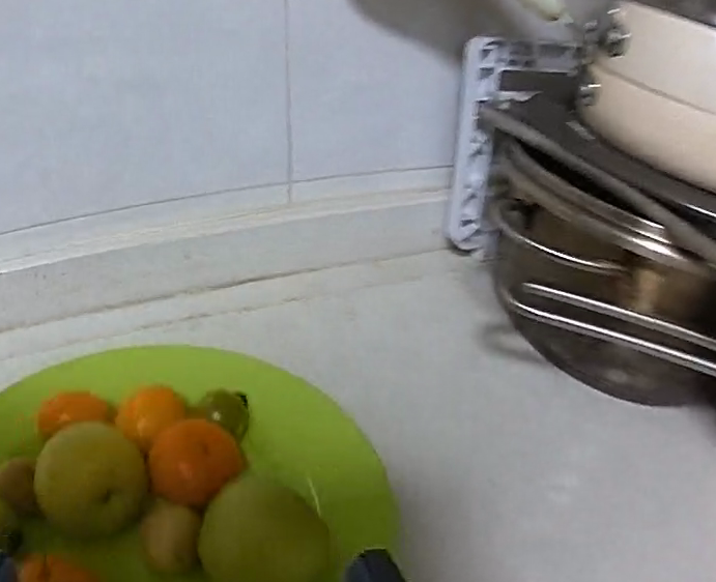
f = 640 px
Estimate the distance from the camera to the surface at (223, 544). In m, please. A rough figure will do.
0.22
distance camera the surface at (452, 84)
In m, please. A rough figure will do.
0.45
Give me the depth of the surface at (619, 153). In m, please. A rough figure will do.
0.34
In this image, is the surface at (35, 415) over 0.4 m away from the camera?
nope
